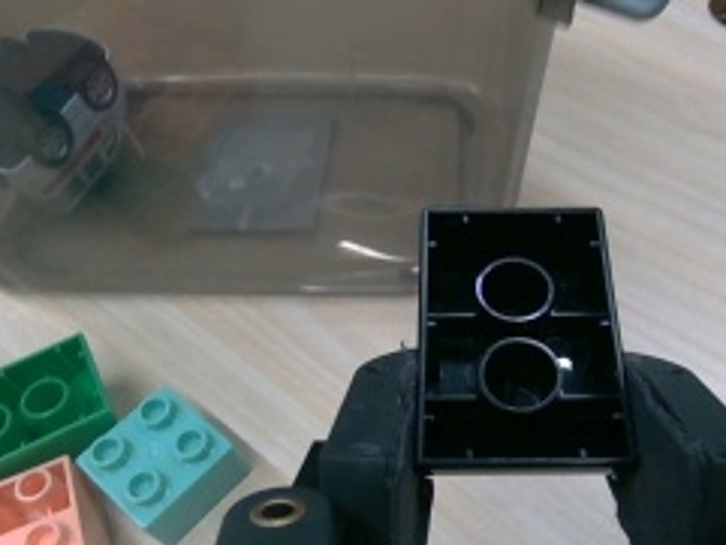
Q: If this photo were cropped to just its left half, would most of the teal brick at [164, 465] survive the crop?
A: yes
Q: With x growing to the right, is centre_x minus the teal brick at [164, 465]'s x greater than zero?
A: yes
